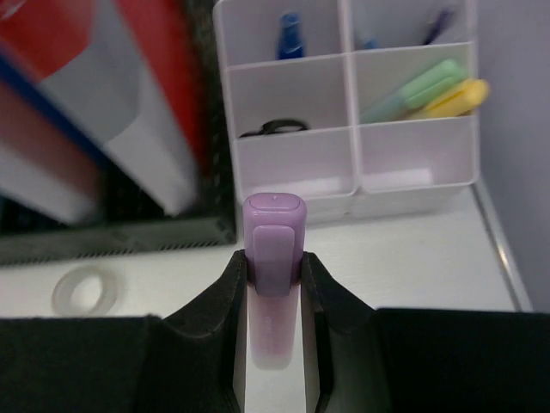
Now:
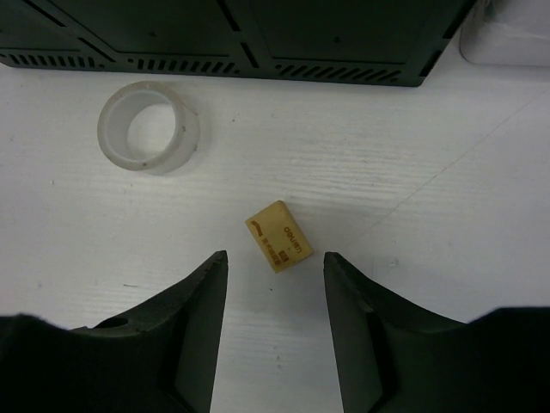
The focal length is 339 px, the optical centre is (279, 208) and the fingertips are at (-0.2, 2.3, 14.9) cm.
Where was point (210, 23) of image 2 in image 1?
[115, 239]
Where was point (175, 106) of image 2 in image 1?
[100, 276]
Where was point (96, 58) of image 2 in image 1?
[52, 256]
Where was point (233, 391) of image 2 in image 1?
out of view
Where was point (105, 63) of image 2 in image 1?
[58, 258]
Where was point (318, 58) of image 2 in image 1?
[175, 242]
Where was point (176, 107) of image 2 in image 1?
[101, 277]
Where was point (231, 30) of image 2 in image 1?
[126, 238]
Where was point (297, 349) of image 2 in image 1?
out of view
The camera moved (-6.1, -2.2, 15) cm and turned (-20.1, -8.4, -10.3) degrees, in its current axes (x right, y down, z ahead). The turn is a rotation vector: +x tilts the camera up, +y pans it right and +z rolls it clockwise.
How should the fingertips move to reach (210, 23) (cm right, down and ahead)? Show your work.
Match in image 1: (115, 239)
Lens distortion: small
With the camera's turn undone = (115, 239) rotated by (20.1, 8.4, 10.3) degrees = (175, 94)
Disparity in y = 94 - 23 = 71 px
Pixels from centre = 94 - 208 = -114 px
Depth = (focal length * move down - pixels from centre * move ahead) / disparity = (339 * (-2.2) - (-114) * 15) / 71 = (-745.8 - (-1710)) / 71 = 964.2 / 71 = 13.6 cm
Right of the camera = (x - centre x) * depth / focal length = (210 - 279) * 13.6 / 339 = -2.8 cm
Down from the camera = (y - centre y) * depth / focal length = (23 - 208) * 13.6 / 339 = -7.4 cm
Offset = (right, down, depth) - fingertips = (-2.8, -7.4, 13.6) - (-0.2, 2.3, 14.9) = (-2.6, -9.7, -1.3) cm
If I closed now, would that point be between the fingertips? no
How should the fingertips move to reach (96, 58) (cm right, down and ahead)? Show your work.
Match in image 1: (52, 256)
Lens distortion: small
With the camera's turn undone = (52, 256) rotated by (20.1, 8.4, 10.3) degrees = (118, 102)
Disparity in y = 102 - 58 = 44 px
Pixels from centre = 102 - 208 = -106 px
Depth = (focal length * move down - pixels from centre * move ahead) / disparity = (339 * (-2.2) - (-106) * 15) / 44 = (-745.8 - (-1590)) / 44 = 844.2 / 44 = 19.2 cm
Right of the camera: about -10.5 cm
Down from the camera: about -8.6 cm
Offset = (right, down, depth) - fingertips = (-10.5, -8.6, 19.2) - (-0.2, 2.3, 14.9) = (-10.3, -10.9, 4.3) cm
If I closed now, would that point be between the fingertips? no
